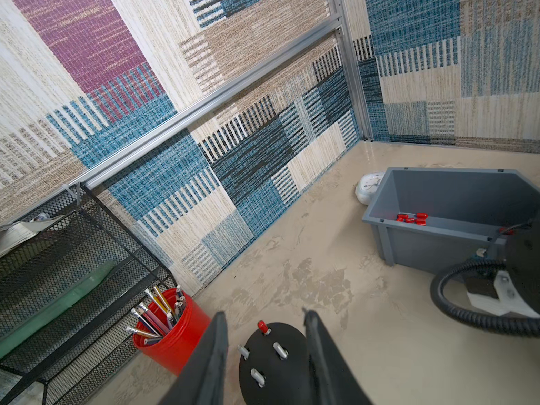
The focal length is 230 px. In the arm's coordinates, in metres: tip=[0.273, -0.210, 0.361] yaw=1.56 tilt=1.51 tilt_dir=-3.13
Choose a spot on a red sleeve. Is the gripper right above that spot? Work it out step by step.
Red sleeve: at (261, 327)
Going straight down, the gripper lands: below the picture
Gap right in the picture ≈ -0.105 m
Gap up in the picture ≈ 0.137 m
Picture right, in the arm's axes = (cos(yaw), sin(yaw)) = (cos(1.56), sin(1.56)) = (0.011, 1.000)
Picture up, in the arm's axes = (-sin(yaw), cos(yaw)) = (-1.000, 0.011)
Move = gap right × picture right + gap up × picture up = -0.105 × (0.011, 1.000) + 0.137 × (-1.000, 0.011) = (-0.138, -0.103) m
New position = tip + move = (0.273, -0.210) + (-0.138, -0.103) = (0.135, -0.313) m
Length of the move = √((-0.138)² + (-0.103)²) = 0.172 m
Lined up (within 0.02 m)? 0.172 ≥ 0.02, so no
